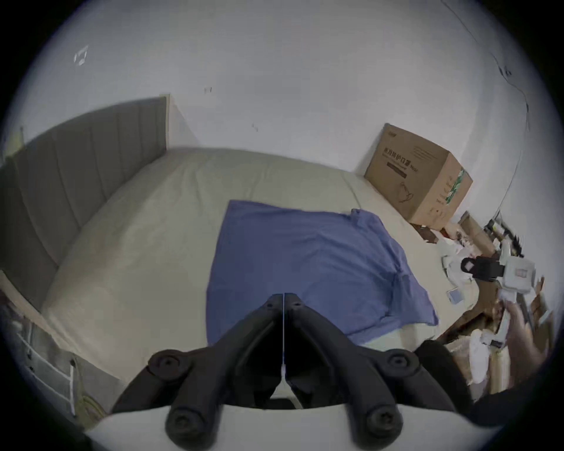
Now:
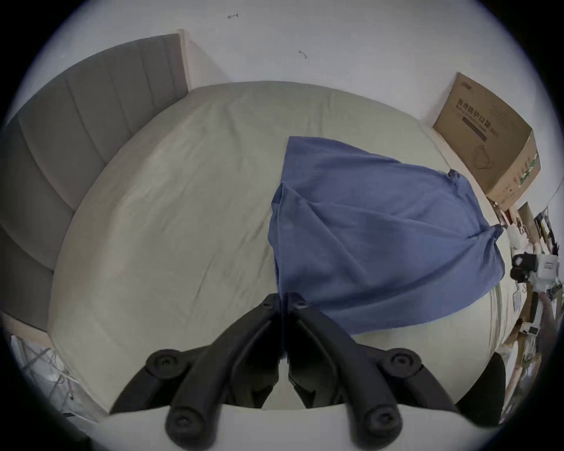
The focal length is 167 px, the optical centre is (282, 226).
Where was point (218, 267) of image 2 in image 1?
[189, 264]
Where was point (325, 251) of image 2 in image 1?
[241, 258]
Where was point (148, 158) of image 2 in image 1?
[144, 205]
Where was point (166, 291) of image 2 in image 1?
[161, 275]
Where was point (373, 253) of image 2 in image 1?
[269, 260]
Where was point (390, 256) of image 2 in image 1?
[280, 262]
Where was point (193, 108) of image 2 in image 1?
[171, 169]
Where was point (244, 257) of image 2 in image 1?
[202, 260]
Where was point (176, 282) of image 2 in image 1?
[167, 271]
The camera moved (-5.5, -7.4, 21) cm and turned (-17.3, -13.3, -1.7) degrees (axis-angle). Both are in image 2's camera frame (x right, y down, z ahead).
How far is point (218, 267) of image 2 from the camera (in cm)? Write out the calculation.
In image 1: (189, 264)
Lens distortion: too large to triangulate
Depth by eye: about 17.1 cm
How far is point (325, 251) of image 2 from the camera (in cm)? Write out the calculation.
In image 1: (241, 258)
Lens distortion: small
Without the rotation = (241, 258) rotated by (17.3, 13.3, 1.7) degrees = (281, 206)
Parallax in y = 206 - 251 = -45 px
Pixels from centre = 206 - 226 = -20 px
Depth = (focal length * move down - pixels from centre * move ahead) / parallax = (167 * (-7.4) - (-20) * 21) / (-45) = (-1235.8 - (-420)) / (-45) = -815.8 / (-45) = 18.1 cm
